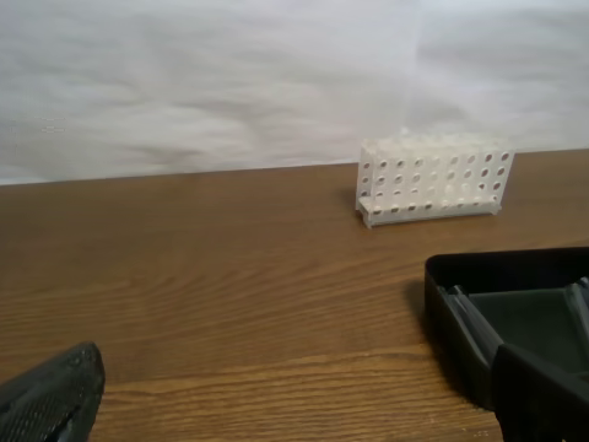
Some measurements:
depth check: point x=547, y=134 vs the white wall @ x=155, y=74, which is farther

point x=547, y=134

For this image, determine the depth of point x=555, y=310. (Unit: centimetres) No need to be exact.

36 cm

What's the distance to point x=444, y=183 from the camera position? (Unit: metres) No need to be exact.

0.47 m

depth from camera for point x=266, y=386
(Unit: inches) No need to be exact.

11 in

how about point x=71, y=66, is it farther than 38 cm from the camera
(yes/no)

yes

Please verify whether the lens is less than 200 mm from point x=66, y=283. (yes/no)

no

